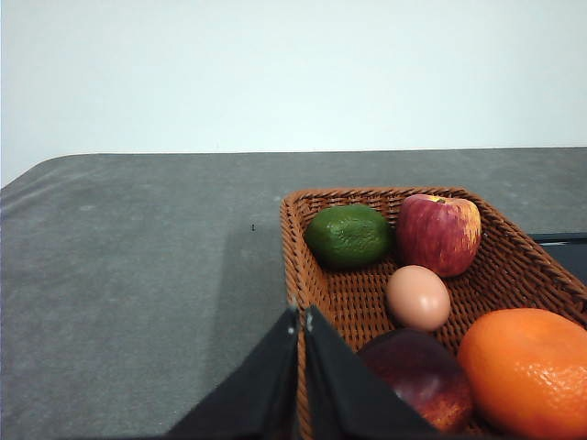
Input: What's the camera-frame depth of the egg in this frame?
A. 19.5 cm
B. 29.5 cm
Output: B. 29.5 cm
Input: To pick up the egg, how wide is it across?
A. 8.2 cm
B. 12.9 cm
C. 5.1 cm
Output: C. 5.1 cm
